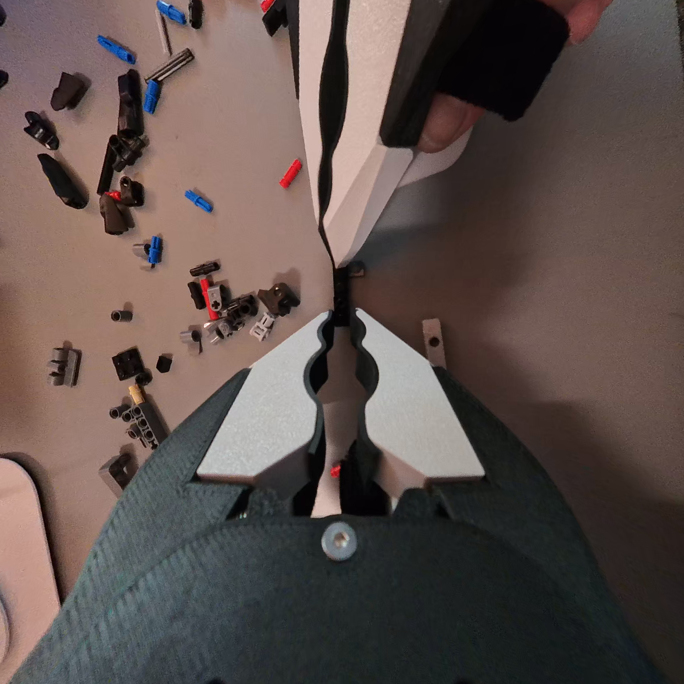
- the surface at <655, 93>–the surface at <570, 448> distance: 0.166 m
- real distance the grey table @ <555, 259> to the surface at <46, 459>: 0.332 m
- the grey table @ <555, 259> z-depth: 0.138 m
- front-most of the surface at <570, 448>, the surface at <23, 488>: the surface at <570, 448>
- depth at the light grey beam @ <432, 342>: 0.148 m
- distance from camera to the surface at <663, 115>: 0.128 m
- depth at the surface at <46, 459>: 0.196 m
